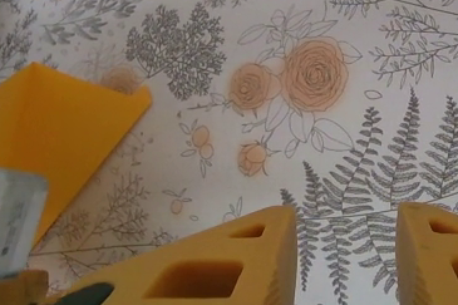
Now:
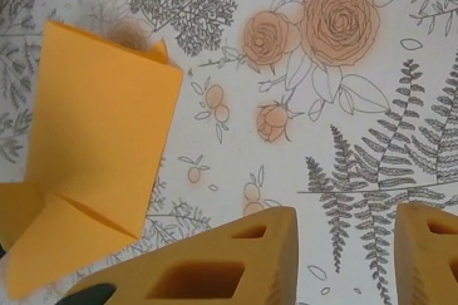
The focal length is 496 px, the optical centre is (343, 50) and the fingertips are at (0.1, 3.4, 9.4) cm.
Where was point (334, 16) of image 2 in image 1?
[310, 70]
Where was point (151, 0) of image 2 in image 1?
[146, 50]
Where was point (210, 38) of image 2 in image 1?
[199, 85]
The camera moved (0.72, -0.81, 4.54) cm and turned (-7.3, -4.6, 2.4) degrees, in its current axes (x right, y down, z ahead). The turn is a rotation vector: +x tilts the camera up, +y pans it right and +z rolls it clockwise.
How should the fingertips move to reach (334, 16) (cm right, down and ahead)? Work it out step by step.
Match in image 1: (310, 70)
Lens distortion: small
Without the rotation = (310, 70) rotated by (7.3, 4.6, -2.4) degrees = (349, 7)
Parallax in x = 349 - 334 = 15 px
Pixels from centre = 349 - 343 = 6 px
Depth = (focal length * move right - pixels from centre * move ahead) / parallax = (496 * 0.72 - 6 * 4.54) / 15 = (357.12 - 27.24) / 15 = 329.88 / 15 = 22.0 cm
Right of the camera = (x - centre x) * depth / focal length = (334 - 343) * 22.0 / 496 = -0.4 cm
Down from the camera = (y - centre y) * depth / focal length = (16 - 50) * 22.0 / 496 = -1.5 cm
Offset = (right, down, depth) - fingertips = (-0.4, -1.5, 22.0) - (0.1, 3.4, 9.4) = (-0.5, -4.9, 12.6) cm
Between the fingers? no
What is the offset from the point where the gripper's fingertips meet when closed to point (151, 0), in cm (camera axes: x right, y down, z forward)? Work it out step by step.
Match in image 1: (146, 50)
Lens distortion: small
Without the rotation = (146, 50) rotated by (7.3, 4.6, -2.4) degrees = (188, -5)
Parallax in x = 188 - 151 = 37 px
Pixels from centre = 188 - 343 = -155 px
Depth = (focal length * move right - pixels from centre * move ahead) / parallax = (496 * 0.72 - (-155) * 4.54) / 37 = (357.12 - (-703.7)) / 37 = 1060.82 / 37 = 28.7 cm
Right of the camera = (x - centre x) * depth / focal length = (151 - 343) * 28.7 / 496 = -11.1 cm
Down from the camera = (y - centre y) * depth / focal length = (0 - 50) * 28.7 / 496 = -2.9 cm
Offset = (right, down, depth) - fingertips = (-11.1, -2.9, 28.7) - (0.1, 3.4, 9.4) = (-11.2, -6.3, 19.3) cm
Between the fingers? no
